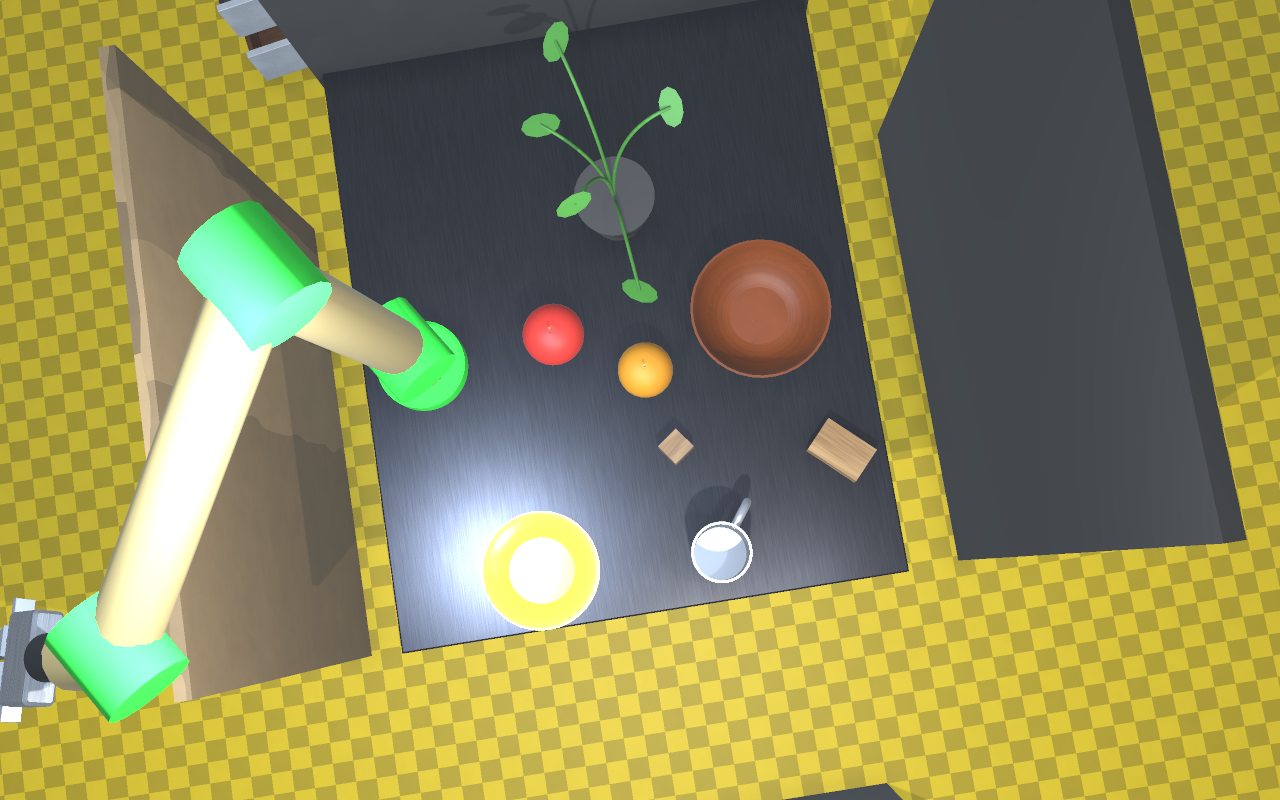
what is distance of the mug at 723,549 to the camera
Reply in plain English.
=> That's 1.70 m.
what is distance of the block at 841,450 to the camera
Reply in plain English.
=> That's 1.69 m.
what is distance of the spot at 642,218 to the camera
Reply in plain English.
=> That's 1.67 m.
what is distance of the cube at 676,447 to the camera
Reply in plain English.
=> That's 1.69 m.
